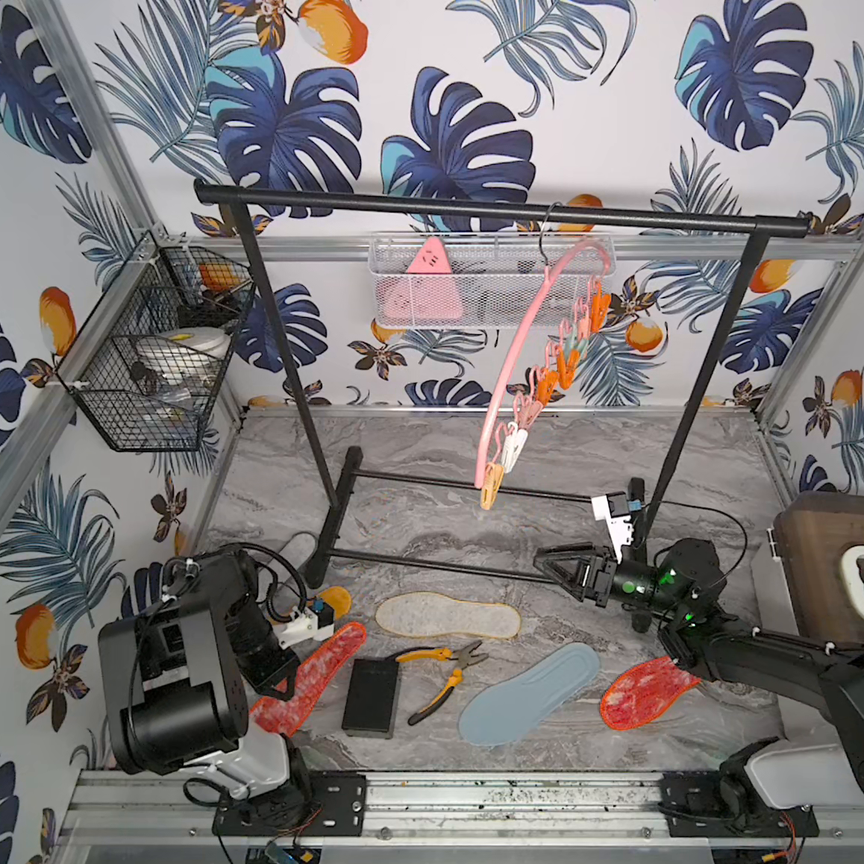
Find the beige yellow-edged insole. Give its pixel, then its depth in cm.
(411, 615), 93.0 cm
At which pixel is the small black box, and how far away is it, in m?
(368, 710), 0.808 m
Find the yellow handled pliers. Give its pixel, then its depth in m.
(466, 655), 0.884 m
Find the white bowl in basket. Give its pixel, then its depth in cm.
(188, 356), 81.3 cm
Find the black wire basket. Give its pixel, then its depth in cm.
(143, 363), 85.5 cm
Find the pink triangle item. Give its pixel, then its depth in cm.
(422, 293), 89.7 cm
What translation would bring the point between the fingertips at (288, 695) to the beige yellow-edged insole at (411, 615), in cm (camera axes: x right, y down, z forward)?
17.6, -9.9, 9.0
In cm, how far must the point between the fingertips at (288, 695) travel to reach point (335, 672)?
7.5
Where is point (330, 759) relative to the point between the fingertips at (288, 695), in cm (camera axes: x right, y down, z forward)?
7.4, 7.6, -3.8
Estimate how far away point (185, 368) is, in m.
0.83
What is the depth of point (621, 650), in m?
0.90
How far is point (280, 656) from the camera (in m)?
0.78
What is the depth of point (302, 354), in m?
1.17
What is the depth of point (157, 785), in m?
0.79
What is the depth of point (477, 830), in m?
0.75
